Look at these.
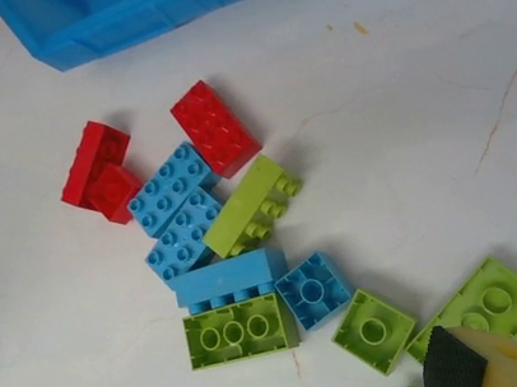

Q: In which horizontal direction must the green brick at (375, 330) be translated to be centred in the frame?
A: left
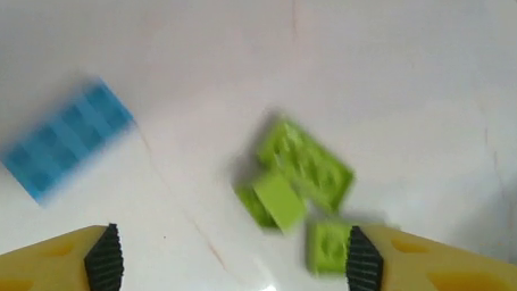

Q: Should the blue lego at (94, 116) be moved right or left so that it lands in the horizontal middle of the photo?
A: right
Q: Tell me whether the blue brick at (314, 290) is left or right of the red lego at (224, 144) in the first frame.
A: right
